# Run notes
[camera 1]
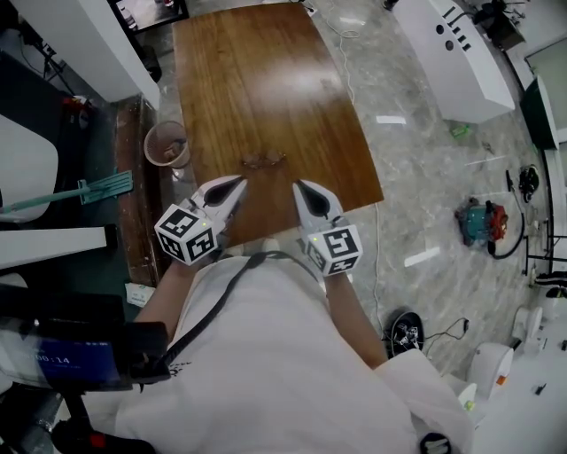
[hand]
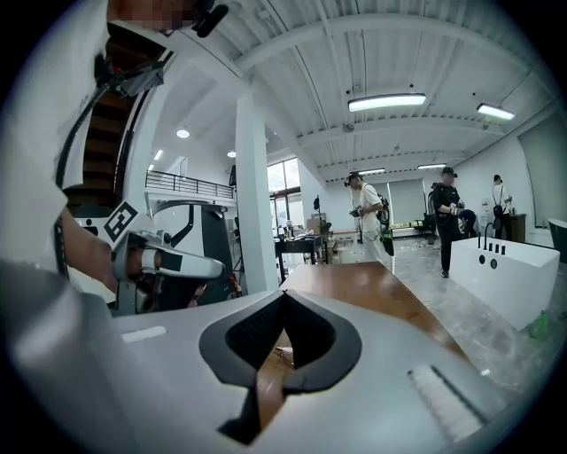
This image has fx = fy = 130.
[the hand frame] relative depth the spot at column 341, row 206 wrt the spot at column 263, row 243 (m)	4.51
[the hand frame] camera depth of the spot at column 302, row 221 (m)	6.35
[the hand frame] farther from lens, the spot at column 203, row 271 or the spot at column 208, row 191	spot at column 208, row 191
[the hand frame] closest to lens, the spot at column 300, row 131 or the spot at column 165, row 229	spot at column 165, row 229
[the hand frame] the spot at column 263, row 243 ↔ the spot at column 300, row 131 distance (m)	2.47
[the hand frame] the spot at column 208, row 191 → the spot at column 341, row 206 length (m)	6.78
